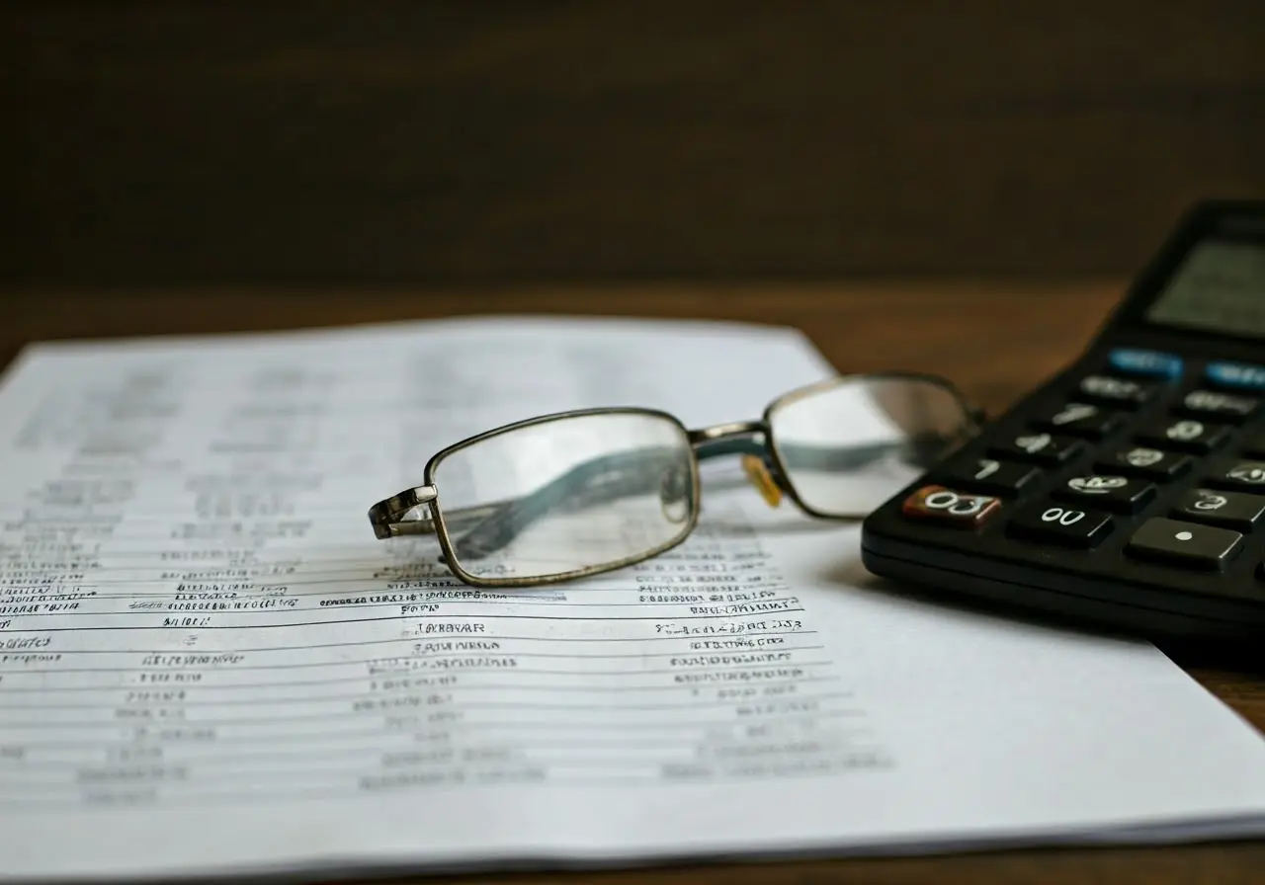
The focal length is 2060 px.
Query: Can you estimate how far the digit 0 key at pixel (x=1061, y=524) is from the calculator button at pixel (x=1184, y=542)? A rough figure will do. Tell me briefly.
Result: 21 millimetres or so.
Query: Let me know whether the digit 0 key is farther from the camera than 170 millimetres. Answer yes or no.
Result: Yes
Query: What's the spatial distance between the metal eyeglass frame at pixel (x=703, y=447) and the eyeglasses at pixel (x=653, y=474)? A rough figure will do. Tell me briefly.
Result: ~13 millimetres
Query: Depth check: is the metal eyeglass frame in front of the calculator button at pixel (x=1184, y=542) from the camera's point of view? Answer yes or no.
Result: No
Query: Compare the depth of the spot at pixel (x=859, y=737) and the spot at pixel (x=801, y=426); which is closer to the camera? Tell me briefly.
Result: Going with the spot at pixel (x=859, y=737).
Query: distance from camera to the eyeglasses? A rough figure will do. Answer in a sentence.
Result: The camera is 405 millimetres from the eyeglasses.
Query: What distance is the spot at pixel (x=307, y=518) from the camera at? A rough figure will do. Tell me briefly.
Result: Roughly 406 millimetres.
